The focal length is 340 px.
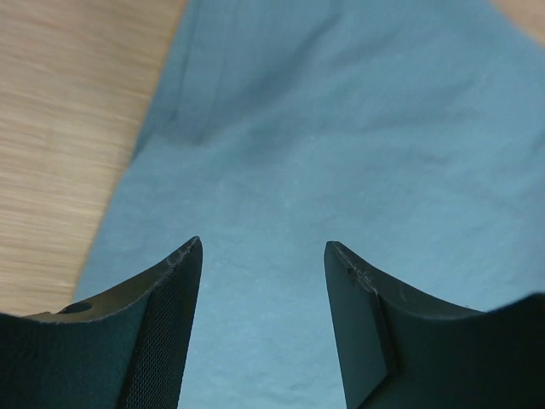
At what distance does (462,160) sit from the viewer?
273mm

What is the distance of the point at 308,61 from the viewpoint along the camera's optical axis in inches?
8.79

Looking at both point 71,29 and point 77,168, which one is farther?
point 77,168

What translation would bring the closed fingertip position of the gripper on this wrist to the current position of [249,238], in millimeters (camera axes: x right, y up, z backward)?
(-16, -7, -113)

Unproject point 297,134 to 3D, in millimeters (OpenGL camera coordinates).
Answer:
(17, 52, -239)

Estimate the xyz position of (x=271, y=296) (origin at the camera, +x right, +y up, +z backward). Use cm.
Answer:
(-0.2, -7.7, -28.6)

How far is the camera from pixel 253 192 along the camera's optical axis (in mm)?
249

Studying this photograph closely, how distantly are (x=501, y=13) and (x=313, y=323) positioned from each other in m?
0.28

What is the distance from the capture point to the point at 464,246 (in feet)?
1.00

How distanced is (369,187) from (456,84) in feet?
0.33

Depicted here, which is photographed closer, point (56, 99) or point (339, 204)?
point (56, 99)

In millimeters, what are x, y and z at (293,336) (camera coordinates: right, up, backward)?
(18, -119, -306)

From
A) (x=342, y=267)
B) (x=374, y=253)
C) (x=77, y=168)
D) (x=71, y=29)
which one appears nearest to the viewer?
(x=342, y=267)

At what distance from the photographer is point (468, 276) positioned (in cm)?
32.0

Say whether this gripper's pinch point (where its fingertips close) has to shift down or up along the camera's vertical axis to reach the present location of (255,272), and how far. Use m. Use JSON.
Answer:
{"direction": "down", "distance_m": 0.036}

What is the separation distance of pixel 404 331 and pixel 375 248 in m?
0.23

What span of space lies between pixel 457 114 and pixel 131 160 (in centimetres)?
24.4

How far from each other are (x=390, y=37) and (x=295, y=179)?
117 mm

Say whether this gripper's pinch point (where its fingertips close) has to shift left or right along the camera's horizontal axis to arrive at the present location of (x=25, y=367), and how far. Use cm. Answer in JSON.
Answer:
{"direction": "left", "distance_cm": 3.0}

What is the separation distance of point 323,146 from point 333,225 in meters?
0.07

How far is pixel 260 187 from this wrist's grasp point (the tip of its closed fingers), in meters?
0.10

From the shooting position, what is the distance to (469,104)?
0.26 m

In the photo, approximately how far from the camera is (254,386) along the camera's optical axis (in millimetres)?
319

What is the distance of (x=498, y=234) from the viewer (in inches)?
12.14

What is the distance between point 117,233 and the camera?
0.792 ft

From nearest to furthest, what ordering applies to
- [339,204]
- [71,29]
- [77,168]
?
[71,29] → [77,168] → [339,204]

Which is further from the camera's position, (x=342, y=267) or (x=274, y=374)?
(x=274, y=374)
